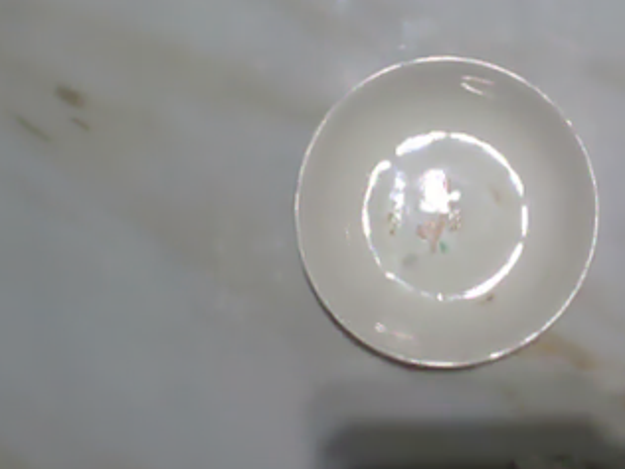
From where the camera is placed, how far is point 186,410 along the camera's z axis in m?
0.315

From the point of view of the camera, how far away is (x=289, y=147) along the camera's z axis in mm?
320

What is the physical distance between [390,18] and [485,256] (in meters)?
0.091

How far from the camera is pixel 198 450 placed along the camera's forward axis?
314 millimetres

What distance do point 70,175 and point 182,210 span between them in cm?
4.1

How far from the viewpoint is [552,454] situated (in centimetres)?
30.4

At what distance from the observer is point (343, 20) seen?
322mm

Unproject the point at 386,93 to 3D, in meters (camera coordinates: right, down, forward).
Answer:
(0.026, -0.049, 0.311)

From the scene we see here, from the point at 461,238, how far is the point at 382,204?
30mm

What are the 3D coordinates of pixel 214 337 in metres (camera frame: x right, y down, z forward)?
(-0.034, 0.036, 0.317)

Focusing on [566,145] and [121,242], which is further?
[121,242]

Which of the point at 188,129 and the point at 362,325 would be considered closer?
the point at 362,325

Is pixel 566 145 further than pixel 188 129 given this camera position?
No

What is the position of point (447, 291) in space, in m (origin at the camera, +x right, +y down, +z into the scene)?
(0.047, 0.020, 0.308)

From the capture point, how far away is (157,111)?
0.325 m

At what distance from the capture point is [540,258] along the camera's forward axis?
30.3 cm

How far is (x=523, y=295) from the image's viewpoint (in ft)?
0.986

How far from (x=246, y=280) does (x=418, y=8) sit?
0.373ft

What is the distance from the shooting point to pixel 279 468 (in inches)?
12.25

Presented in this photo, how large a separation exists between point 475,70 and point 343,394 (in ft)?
0.398

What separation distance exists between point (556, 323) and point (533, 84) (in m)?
0.085
